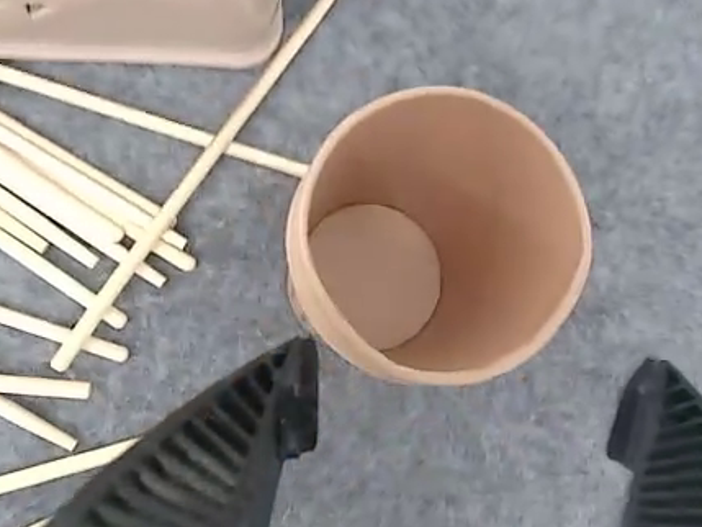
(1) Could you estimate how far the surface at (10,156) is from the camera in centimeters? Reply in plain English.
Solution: In this image, the depth of the surface at (10,156) is roughly 26.1 cm.
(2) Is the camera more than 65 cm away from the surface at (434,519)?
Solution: no
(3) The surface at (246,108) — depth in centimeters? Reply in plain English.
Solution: The distance from the camera to the surface at (246,108) is 28.1 cm.
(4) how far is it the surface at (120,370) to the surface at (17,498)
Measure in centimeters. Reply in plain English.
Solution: From the surface at (120,370) to the surface at (17,498) it is 5.1 cm.
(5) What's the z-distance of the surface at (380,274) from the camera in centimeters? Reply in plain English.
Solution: Along the camera's viewing axis, the surface at (380,274) is 27.7 cm out.
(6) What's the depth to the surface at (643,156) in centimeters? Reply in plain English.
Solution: The surface at (643,156) lies at roughly 32.1 cm from the camera.
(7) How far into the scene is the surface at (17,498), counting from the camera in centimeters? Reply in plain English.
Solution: Relative to the camera, the surface at (17,498) sits at a depth of 25.0 cm.
